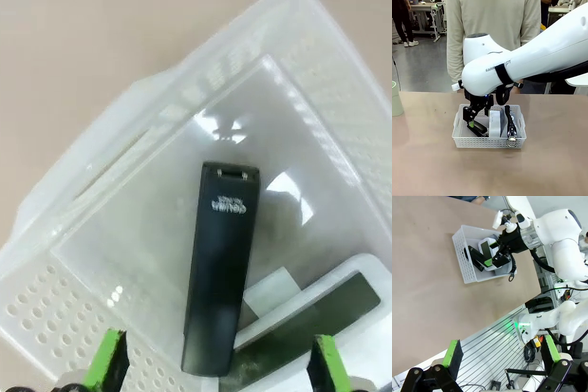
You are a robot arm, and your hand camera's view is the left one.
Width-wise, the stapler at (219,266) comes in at one inch.
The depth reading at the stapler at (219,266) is seven inches.
